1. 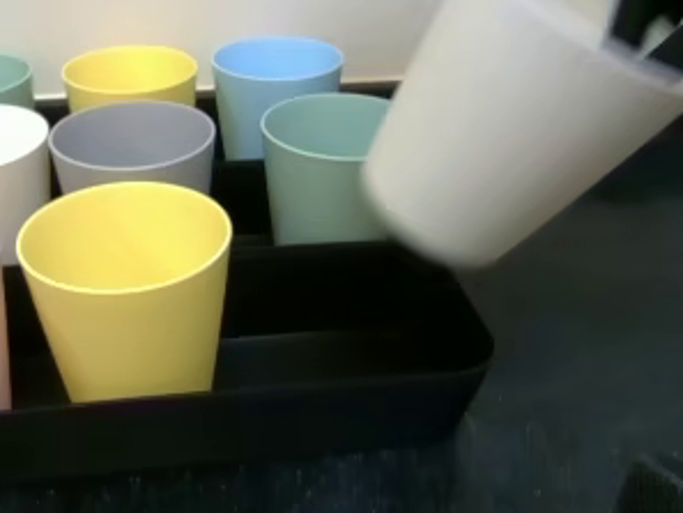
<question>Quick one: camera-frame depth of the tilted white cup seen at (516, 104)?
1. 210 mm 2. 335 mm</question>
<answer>1.</answer>
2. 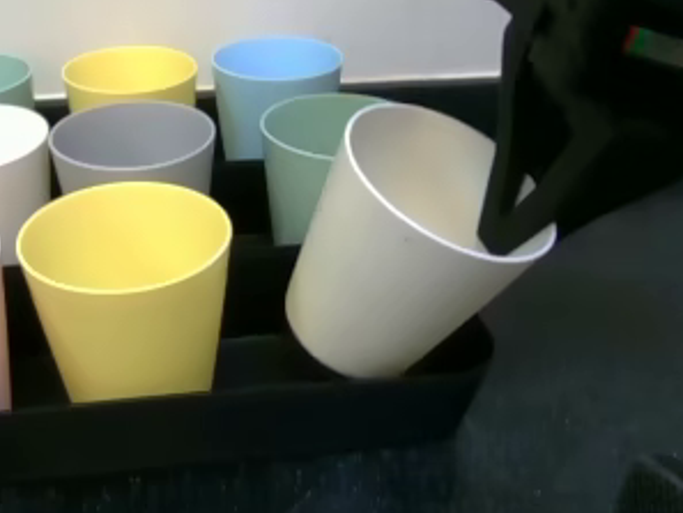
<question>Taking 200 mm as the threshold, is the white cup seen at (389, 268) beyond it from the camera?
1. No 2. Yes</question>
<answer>2.</answer>
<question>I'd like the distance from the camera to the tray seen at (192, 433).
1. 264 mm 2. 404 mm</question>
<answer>1.</answer>
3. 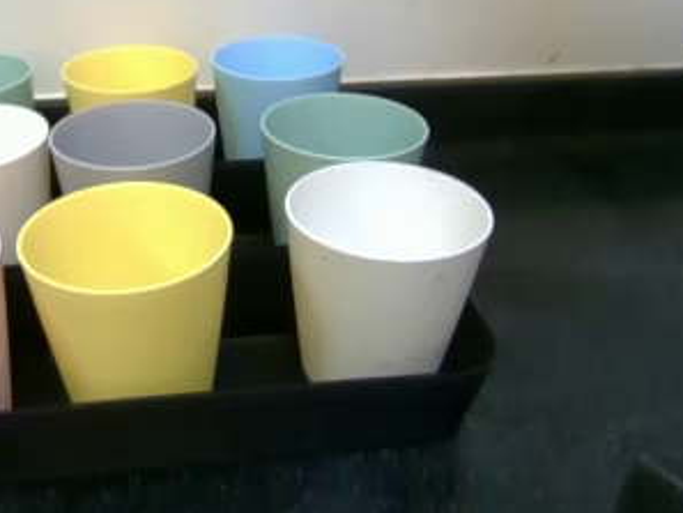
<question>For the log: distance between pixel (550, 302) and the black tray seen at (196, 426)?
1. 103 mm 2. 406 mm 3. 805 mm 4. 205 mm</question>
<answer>4.</answer>
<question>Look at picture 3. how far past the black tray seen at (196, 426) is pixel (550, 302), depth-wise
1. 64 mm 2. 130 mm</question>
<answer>2.</answer>
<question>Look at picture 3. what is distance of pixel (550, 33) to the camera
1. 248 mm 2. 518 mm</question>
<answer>2.</answer>
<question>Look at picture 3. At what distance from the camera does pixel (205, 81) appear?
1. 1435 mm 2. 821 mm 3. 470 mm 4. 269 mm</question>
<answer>3.</answer>
